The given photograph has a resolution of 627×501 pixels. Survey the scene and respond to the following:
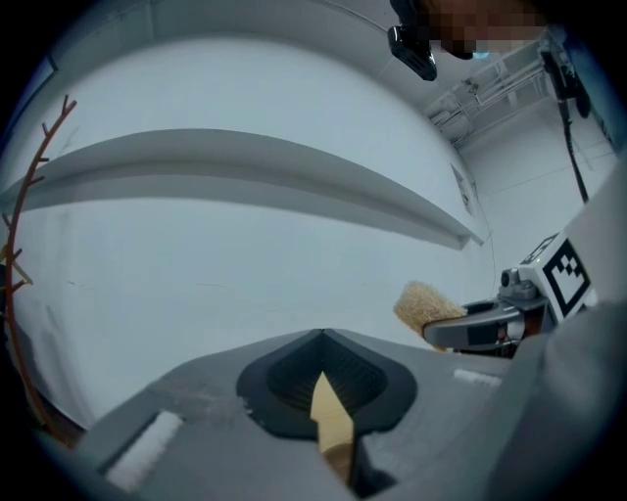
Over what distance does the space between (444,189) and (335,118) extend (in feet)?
2.585

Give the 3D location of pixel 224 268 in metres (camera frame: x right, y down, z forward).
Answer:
(-0.273, 0.048, 0.398)

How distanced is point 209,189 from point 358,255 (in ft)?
1.918

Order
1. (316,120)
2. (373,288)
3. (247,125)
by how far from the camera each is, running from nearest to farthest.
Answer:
(247,125) < (316,120) < (373,288)

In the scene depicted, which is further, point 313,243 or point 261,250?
point 313,243

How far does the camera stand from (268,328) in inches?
16.37

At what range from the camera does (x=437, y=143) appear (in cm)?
92.6

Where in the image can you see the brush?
(423,305)

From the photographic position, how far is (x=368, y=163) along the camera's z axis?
0.468 metres

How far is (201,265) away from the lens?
1.221 ft

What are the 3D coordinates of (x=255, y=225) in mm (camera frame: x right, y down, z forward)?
(-197, -87, 451)

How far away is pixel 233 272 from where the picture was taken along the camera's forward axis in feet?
1.335

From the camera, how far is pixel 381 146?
20.59 inches

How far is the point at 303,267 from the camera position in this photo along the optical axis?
48.7 centimetres

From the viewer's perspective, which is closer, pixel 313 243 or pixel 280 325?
pixel 280 325

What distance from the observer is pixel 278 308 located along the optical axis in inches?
17.24

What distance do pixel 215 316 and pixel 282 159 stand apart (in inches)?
21.47

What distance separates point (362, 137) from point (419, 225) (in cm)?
58.4
